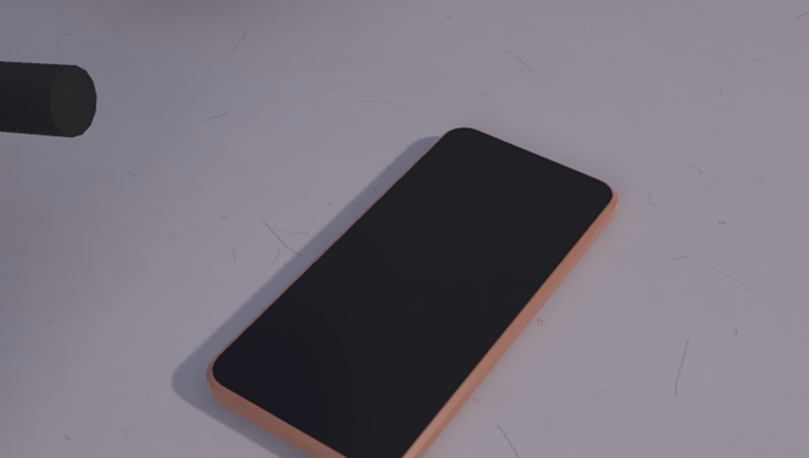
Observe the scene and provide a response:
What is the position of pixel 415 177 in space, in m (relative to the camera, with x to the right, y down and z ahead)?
(0.004, -0.018, 0.413)

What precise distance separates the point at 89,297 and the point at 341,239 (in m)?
0.09

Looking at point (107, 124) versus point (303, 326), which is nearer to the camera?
point (303, 326)

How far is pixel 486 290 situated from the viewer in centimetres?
37.4

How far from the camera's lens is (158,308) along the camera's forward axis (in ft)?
1.25

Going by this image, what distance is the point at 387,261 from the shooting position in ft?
1.26

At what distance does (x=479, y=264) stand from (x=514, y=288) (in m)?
0.01

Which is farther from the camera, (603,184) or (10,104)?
(603,184)

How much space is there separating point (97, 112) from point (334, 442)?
191 mm

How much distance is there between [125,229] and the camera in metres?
0.41

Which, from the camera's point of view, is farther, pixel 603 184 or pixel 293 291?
pixel 603 184

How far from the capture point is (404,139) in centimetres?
44.1

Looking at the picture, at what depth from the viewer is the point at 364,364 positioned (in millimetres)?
353

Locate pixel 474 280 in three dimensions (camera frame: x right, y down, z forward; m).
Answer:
(0.023, 0.016, 0.377)

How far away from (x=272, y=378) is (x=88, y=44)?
0.681 ft

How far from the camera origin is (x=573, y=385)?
356 millimetres

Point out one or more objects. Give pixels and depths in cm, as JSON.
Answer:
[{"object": "phone", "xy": [413, 301], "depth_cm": 37.1}]

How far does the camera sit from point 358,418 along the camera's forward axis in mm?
338
